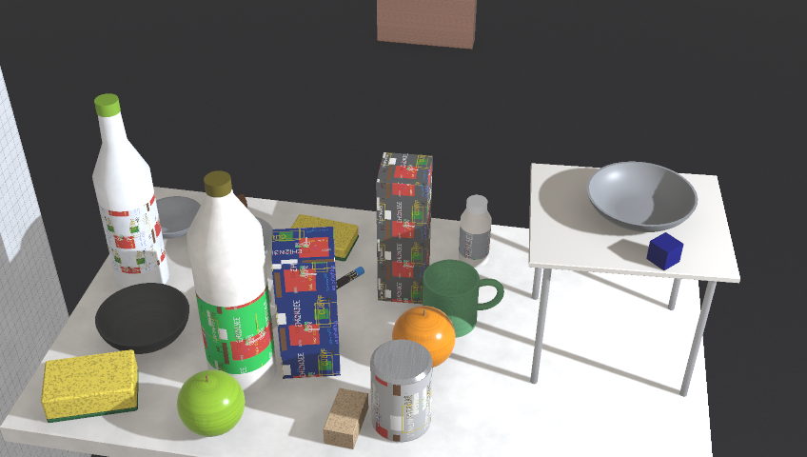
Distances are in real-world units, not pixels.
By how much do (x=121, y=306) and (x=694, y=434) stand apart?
2.552 ft

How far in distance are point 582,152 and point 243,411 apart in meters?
1.919

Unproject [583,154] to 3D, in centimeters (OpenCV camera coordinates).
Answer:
(52.8, -21.6, 294.7)

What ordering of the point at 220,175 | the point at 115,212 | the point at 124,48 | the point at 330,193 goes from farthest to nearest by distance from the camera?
the point at 124,48 > the point at 330,193 > the point at 115,212 > the point at 220,175

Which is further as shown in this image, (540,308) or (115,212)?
(115,212)

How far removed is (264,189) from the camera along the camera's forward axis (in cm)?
280.1

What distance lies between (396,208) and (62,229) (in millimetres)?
1598

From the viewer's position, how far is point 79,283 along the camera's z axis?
2.491 m

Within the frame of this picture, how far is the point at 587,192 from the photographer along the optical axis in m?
1.221

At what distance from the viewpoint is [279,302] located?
4.042 feet

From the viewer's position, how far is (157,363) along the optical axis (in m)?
1.337

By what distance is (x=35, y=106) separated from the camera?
3.142 meters

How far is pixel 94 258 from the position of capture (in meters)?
2.565

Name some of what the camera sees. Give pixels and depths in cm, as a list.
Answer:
- bottle (232, 287): 117.9 cm
- bowl (641, 196): 126.1 cm

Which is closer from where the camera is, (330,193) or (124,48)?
(330,193)

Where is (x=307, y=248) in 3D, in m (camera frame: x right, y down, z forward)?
(-0.116, 0.025, 1.218)

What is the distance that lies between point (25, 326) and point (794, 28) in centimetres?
289.2

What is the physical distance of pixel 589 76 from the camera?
3305 mm
